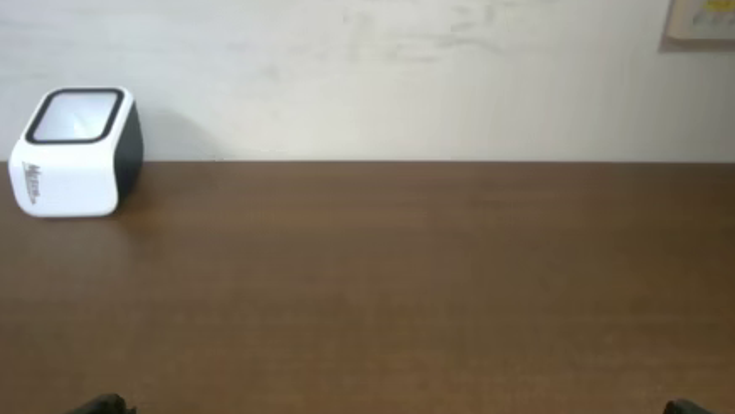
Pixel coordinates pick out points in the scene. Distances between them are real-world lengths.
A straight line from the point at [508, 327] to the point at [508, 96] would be 31 centimeters long.
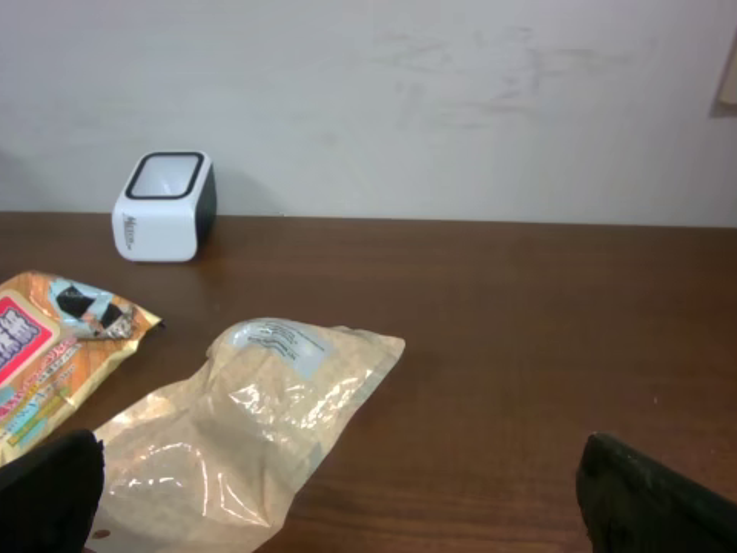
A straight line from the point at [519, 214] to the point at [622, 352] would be 25 centimeters long.
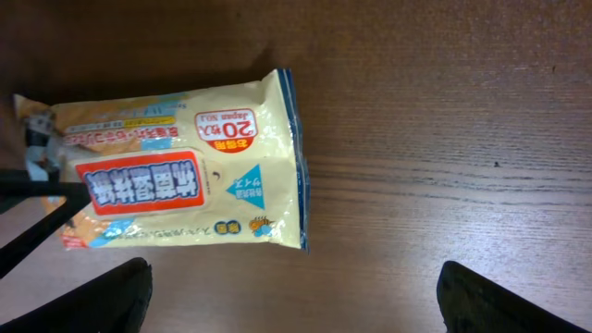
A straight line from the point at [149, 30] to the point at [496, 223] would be 29 centimeters long.
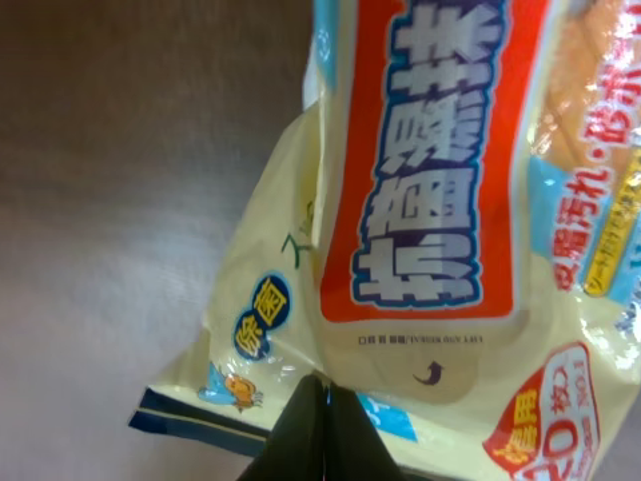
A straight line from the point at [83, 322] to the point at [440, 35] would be 22 centimeters long.
